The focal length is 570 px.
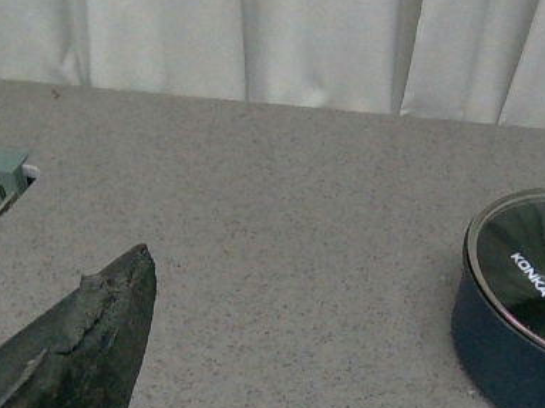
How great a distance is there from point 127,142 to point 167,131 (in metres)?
0.047

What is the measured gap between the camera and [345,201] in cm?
56.6

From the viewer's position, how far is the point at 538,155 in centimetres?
63.4

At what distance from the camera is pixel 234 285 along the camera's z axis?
1.566 feet

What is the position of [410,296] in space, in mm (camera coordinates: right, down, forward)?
(114, 76, 464)

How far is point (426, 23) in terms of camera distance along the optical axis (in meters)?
0.610

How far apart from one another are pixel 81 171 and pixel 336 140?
277mm

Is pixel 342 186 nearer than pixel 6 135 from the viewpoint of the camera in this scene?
Yes

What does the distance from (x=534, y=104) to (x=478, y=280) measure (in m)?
0.397

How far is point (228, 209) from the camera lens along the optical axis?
55.6 cm

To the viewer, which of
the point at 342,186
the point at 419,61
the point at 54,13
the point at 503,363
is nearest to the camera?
the point at 503,363

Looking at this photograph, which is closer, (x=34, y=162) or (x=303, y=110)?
(x=34, y=162)

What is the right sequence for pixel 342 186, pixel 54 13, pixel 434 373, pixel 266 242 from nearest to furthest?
pixel 434 373 → pixel 266 242 → pixel 342 186 → pixel 54 13

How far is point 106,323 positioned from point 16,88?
746mm

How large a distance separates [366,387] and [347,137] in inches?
13.25

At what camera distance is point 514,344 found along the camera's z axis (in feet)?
1.108

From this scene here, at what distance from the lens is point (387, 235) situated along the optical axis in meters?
0.524

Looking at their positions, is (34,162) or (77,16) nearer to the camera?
(34,162)

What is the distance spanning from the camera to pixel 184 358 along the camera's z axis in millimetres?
420

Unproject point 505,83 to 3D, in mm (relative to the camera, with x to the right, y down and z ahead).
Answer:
(285, -148, 660)

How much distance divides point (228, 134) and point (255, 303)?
261mm

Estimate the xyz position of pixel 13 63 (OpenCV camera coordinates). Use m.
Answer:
(-0.331, -0.182, 0.755)

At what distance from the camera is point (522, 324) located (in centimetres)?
32.9
